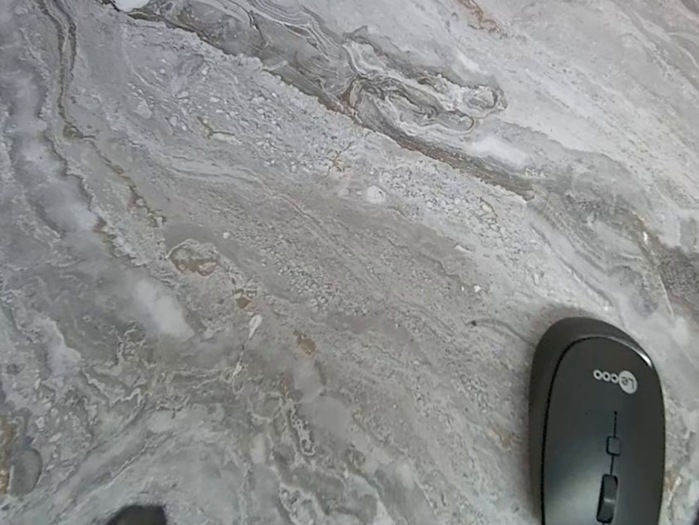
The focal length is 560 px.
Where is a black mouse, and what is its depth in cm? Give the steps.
Pixel: (597, 411)
Edge pixels: (529, 441), (664, 441)
Apparent span = 664 - 529 = 135 px
Real span ~ 5.8 cm
Distance = focal length * real span / apparent span = 560 * 5.8 / 135 = 24.1 cm
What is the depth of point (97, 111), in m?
0.280
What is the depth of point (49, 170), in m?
0.260
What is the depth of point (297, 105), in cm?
30.9
